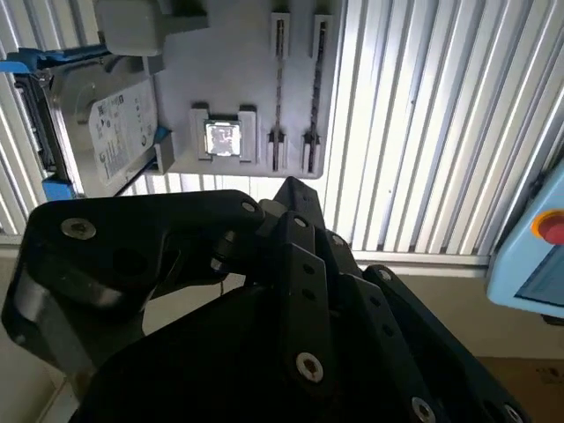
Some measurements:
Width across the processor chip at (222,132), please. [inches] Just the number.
1.3
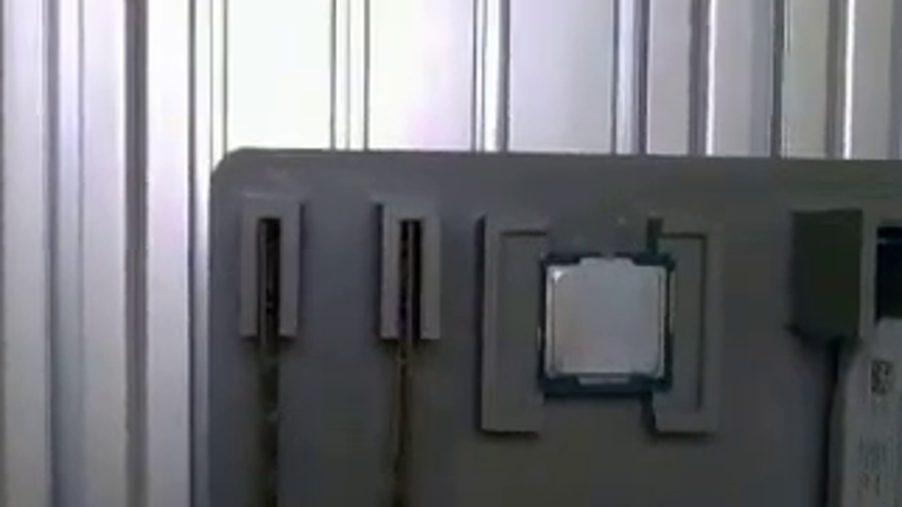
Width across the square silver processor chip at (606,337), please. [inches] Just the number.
1.3
